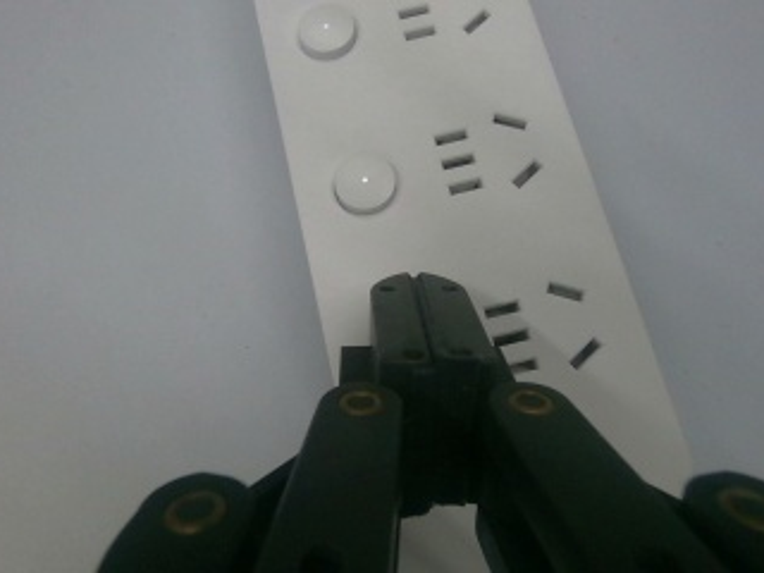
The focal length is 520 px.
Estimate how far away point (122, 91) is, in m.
0.167
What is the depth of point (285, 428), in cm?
13.9
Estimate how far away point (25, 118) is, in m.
0.167
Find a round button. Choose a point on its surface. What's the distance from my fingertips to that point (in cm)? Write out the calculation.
Where the fingertips would meet: pixel (398, 316), depth: about 11.2 cm
Round button: pixel (328, 29), depth: about 12.8 cm
Forward = object depth - fingertip depth = 12.8 - 11.2 = 1.6 cm
Right of the fingertips: about -1.6 cm
Down from the fingertips: about -7.0 cm
Straight-line distance = sqrt(forward^2 + right^2 + down^2) = sqrt(1.6^2 + (-1.6)^2 + (-7.0)^2) = 7.4 cm
